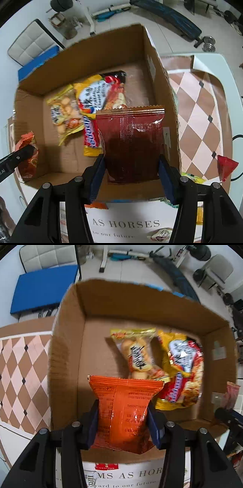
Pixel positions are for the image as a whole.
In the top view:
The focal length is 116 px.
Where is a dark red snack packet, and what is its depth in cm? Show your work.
Pixel: (131, 144)
Edges: (104, 147), (162, 143)
Size in the image = sqrt((162 - 104)**2 + (147 - 143)**2) = 58 px
True size ~ 5.3 cm
Depth = focal length * true size / size in the image = 116 * 5.3 / 58 = 10.6 cm
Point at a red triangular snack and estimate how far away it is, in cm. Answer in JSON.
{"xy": [225, 166], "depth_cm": 19.1}
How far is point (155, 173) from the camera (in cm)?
10.5
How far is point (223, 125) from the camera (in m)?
0.22
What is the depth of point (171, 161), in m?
0.16
